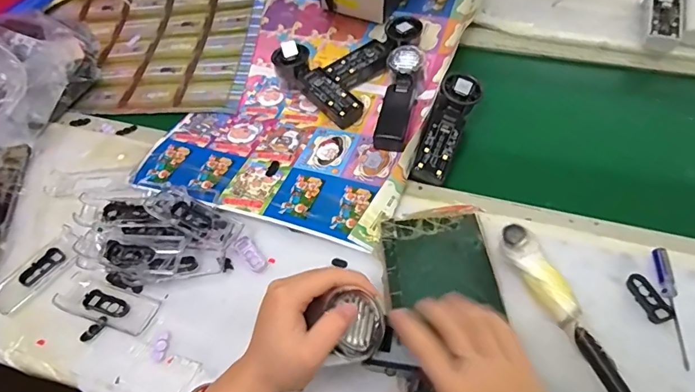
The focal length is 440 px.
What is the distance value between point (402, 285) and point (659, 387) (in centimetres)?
24.8

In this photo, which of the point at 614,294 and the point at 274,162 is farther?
the point at 274,162

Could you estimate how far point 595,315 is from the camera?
1.480 ft

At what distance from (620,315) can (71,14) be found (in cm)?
106.8

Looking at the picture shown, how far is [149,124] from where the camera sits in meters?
0.672

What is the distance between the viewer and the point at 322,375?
42.0 cm

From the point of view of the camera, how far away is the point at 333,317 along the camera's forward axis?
310mm

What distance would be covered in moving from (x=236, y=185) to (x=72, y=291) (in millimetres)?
215

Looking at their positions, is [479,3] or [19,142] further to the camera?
[479,3]

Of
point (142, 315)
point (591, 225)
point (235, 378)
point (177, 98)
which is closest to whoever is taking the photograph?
point (235, 378)

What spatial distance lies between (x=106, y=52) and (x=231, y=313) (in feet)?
1.995

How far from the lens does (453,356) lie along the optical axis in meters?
0.325

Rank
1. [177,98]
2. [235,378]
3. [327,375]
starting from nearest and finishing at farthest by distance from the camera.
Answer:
[235,378], [327,375], [177,98]

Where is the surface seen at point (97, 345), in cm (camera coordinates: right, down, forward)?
(-25.8, 15.4, 45.6)

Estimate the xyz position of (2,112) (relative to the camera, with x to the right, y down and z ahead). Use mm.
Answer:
(-437, -105, 564)

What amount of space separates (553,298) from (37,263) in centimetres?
55.9

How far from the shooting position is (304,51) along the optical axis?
26.36 inches

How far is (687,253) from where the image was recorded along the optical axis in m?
0.478

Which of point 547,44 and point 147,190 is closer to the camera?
point 147,190

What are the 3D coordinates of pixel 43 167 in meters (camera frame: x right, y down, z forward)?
(-0.411, -0.038, 0.602)

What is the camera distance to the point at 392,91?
2.076 ft

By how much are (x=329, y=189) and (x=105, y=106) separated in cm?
42.2

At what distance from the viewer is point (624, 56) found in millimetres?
694
